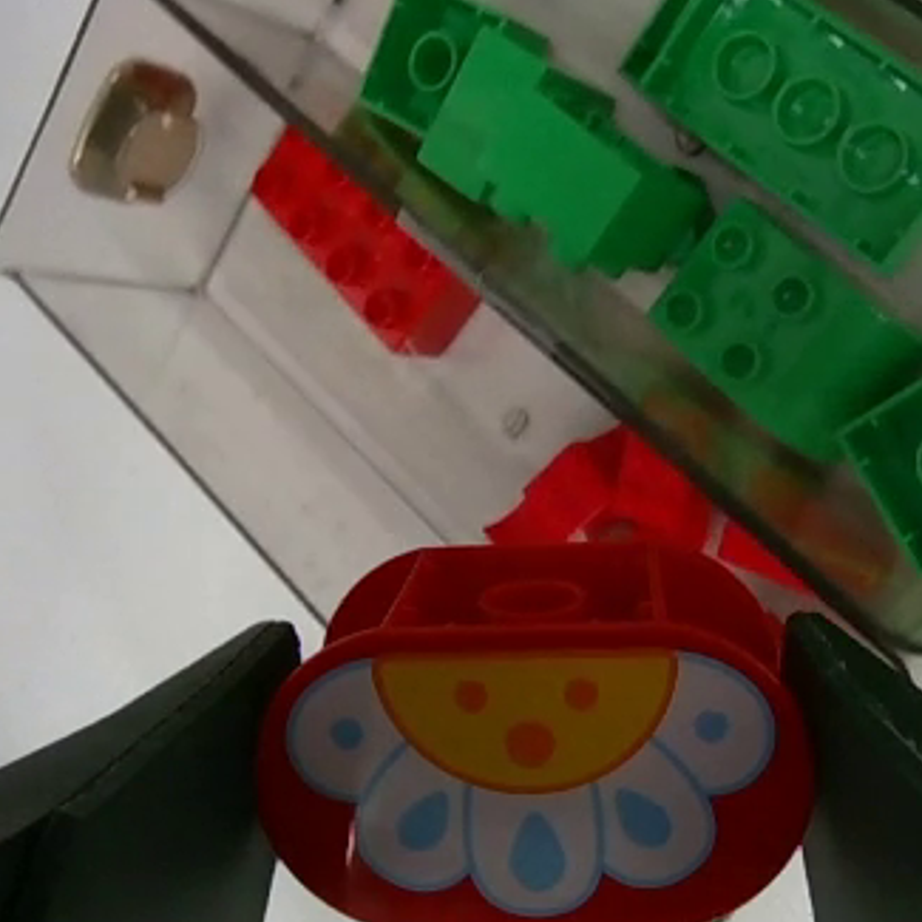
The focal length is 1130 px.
How distant is the green bricks at [804, 95] from the gripper fingertips?
A) 22.2 centimeters
B) 12.4 centimeters
B
